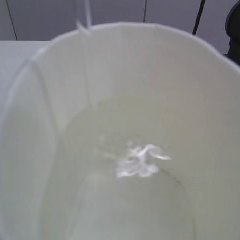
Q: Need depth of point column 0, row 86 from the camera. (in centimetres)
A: 39.4 centimetres
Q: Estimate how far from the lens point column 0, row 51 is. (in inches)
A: 18.6 inches
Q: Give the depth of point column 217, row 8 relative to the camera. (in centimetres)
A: 161.7 centimetres
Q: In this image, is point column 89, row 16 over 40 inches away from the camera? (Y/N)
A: Y
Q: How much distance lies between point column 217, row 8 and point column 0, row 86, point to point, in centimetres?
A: 163.8 centimetres
